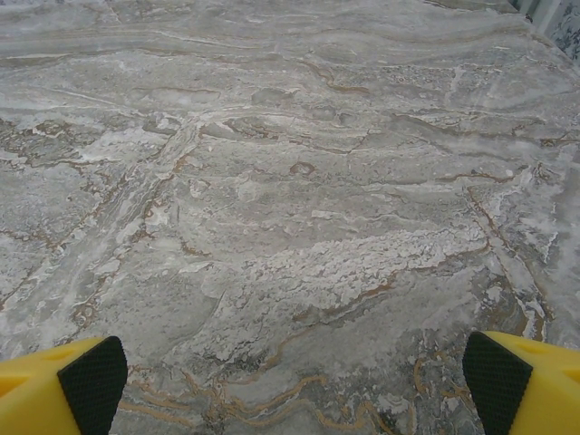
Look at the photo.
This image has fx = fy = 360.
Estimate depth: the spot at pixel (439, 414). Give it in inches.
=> 5.3
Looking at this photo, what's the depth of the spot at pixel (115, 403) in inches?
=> 3.5
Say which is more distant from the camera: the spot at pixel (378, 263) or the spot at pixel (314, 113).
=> spot at pixel (314, 113)
